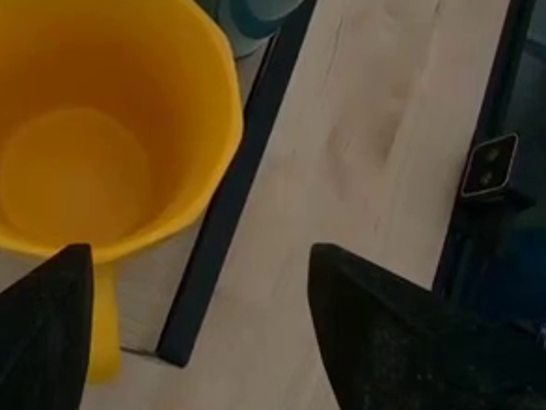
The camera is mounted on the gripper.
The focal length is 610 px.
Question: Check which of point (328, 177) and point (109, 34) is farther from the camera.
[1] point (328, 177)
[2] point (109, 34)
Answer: [1] point (328, 177)

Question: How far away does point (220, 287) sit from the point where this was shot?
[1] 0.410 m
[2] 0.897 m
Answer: [1] 0.410 m

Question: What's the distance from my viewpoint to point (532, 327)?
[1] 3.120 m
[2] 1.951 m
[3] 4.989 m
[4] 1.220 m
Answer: [4] 1.220 m

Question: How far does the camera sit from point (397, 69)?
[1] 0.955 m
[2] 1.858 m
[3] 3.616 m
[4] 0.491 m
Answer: [4] 0.491 m

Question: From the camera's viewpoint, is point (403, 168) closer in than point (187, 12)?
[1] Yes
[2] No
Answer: [2] No

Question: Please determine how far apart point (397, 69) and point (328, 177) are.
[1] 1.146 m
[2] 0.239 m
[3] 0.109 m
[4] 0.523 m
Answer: [3] 0.109 m

